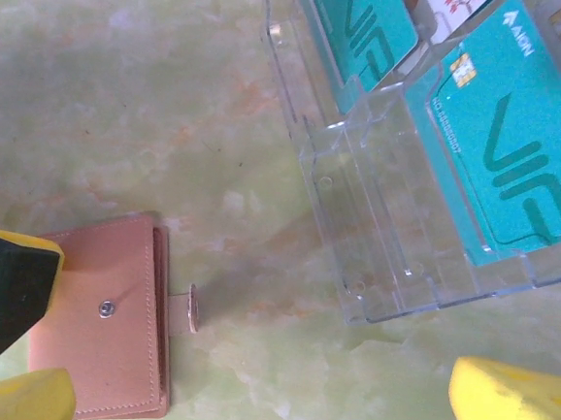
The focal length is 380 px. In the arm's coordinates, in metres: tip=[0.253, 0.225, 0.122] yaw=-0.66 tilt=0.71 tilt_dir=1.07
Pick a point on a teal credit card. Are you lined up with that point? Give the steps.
Teal credit card: at (486, 109)
Where the gripper would land if lowered straight down: (288, 357)
Offset right in the image ≈ 0.084 m
Offset up in the image ≈ 0.093 m
Image right, in the arm's axes = (cos(yaw), sin(yaw)) = (cos(-0.66), sin(-0.66)) = (0.790, -0.613)
Image up, in the arm's axes = (-sin(yaw), cos(yaw)) = (0.613, 0.790)
Move = offset right * image right + offset up * image up = 0.084 * (0.790, -0.613) + 0.093 * (0.613, 0.790) = (0.123, 0.022) m
New position = tip + move = (0.253, 0.225) + (0.123, 0.022) = (0.376, 0.247) m
Distance to move = sqrt(0.123^2 + 0.022^2) = 0.125 m
Lined up (within 0.02 m)? 0.125 >= 0.02, so no
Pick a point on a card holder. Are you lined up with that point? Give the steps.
Card holder: at (102, 330)
Where the gripper would land if lowered straight down: (288, 357)
Offset right in the image ≈ -0.098 m
Offset up in the image ≈ 0.016 m
Image right, in the arm's axes = (cos(yaw), sin(yaw)) = (cos(-0.66), sin(-0.66)) = (0.790, -0.613)
Image up, in the arm's axes = (-sin(yaw), cos(yaw)) = (0.613, 0.790)
Move = offset right * image right + offset up * image up = -0.098 * (0.790, -0.613) + 0.016 * (0.613, 0.790) = (-0.068, 0.073) m
New position = tip + move = (0.253, 0.225) + (-0.068, 0.073) = (0.185, 0.298) m
Distance to move = sqrt((-0.068)^2 + 0.073^2) = 0.100 m
Lined up (within 0.02 m)? 0.100 >= 0.02, so no
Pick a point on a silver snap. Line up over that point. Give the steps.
Silver snap: at (107, 307)
Where the gripper would land if lowered straight down: (288, 357)
Offset right in the image ≈ -0.096 m
Offset up in the image ≈ 0.028 m
Image right, in the arm's axes = (cos(yaw), sin(yaw)) = (cos(-0.66), sin(-0.66)) = (0.790, -0.613)
Image up, in the arm's axes = (-sin(yaw), cos(yaw)) = (0.613, 0.790)
Move = offset right * image right + offset up * image up = -0.096 * (0.790, -0.613) + 0.028 * (0.613, 0.790) = (-0.059, 0.081) m
New position = tip + move = (0.253, 0.225) + (-0.059, 0.081) = (0.194, 0.306) m
Distance to move = sqrt((-0.059)^2 + 0.081^2) = 0.100 m
Already lined up (within 0.02 m)? 0.100 >= 0.02, so no
